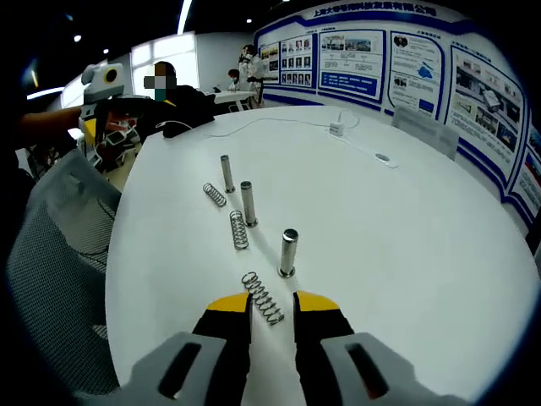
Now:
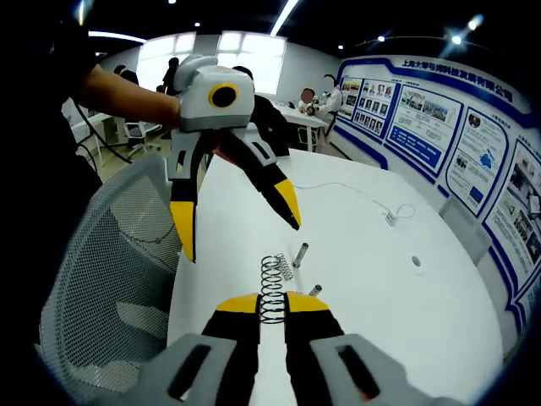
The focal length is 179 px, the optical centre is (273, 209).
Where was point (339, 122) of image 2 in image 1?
[268, 89]
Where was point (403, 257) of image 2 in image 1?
[366, 158]
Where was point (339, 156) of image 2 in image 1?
hidden
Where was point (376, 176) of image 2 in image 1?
[308, 108]
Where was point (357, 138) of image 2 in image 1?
[290, 97]
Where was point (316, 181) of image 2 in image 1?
[243, 126]
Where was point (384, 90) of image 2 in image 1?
[302, 44]
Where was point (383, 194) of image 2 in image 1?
[321, 119]
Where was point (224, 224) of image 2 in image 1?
[149, 188]
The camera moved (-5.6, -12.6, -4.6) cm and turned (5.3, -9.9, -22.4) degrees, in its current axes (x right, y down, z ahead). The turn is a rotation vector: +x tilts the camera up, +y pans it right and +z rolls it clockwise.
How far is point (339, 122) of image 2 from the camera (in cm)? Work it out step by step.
Match in image 1: (268, 89)
Lens distortion: too large to triangulate
Depth ≈ 381.3 cm
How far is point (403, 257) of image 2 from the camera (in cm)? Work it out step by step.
Match in image 1: (366, 158)
Lens distortion: too large to triangulate
Depth ≈ 38.8 cm
